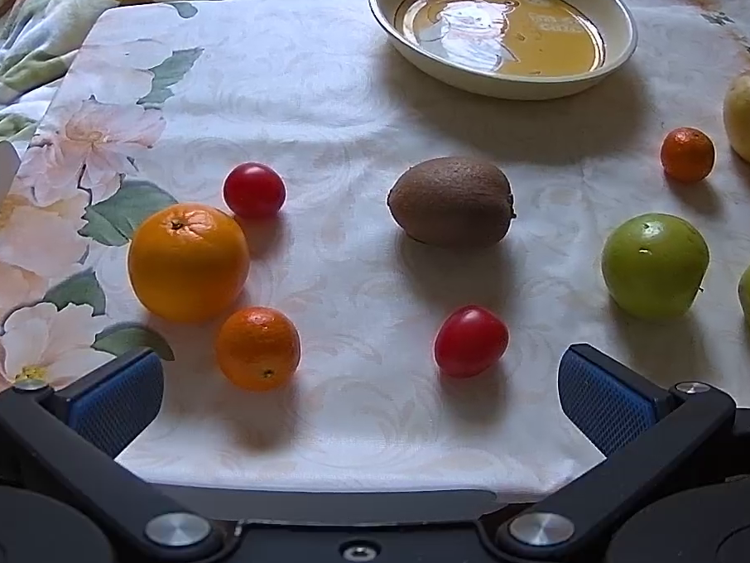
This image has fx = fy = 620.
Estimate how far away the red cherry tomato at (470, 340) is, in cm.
26.1
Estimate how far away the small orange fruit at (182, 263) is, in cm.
28.2
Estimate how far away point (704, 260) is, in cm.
26.2
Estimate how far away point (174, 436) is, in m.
0.246
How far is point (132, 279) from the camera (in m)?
0.265
